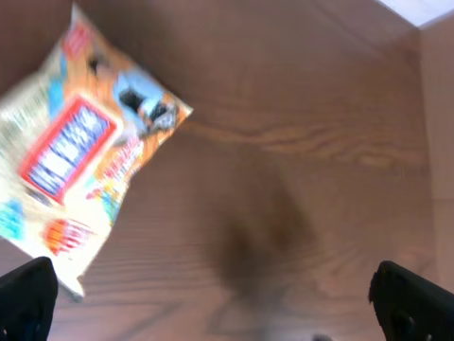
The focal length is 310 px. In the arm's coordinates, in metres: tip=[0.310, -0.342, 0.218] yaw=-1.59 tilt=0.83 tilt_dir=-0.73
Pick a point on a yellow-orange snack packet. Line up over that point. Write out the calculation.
Yellow-orange snack packet: at (59, 162)
Going straight down, the gripper lands at: (85, 236)
Offset right in the image ≈ -0.022 m
Offset up in the image ≈ 0.059 m
Image right, in the arm's axes = (cos(yaw), sin(yaw)) = (cos(-1.59), sin(-1.59)) = (-0.019, -1.000)
Image up, in the arm's axes = (-sin(yaw), cos(yaw)) = (1.000, -0.019)
Move = offset right × image right + offset up × image up = -0.022 × (-0.019, -1.000) + 0.059 × (1.000, -0.019) = (0.059, 0.021) m
New position = tip + move = (0.310, -0.342) + (0.059, 0.021) = (0.369, -0.321) m
Length of the move = √(0.059² + 0.021²) = 0.063 m
Lined up to begin with (within 0.02 m)? 0.063 ≥ 0.02, so no
